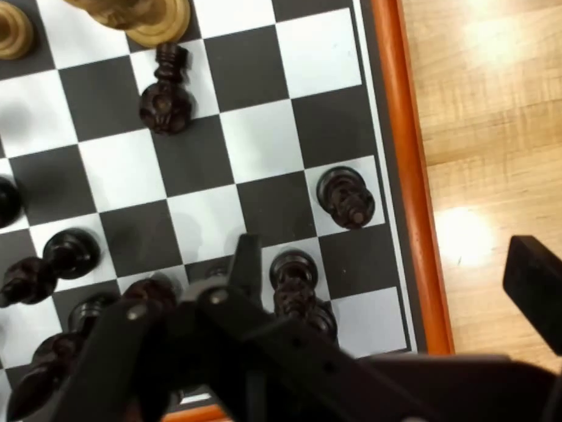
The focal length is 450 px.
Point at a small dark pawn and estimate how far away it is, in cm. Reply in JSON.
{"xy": [165, 100], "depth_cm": 22.1}
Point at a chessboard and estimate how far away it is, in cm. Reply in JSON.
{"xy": [165, 193], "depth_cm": 25.1}
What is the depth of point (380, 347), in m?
0.270
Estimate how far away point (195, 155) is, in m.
0.248
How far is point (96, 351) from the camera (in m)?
0.093
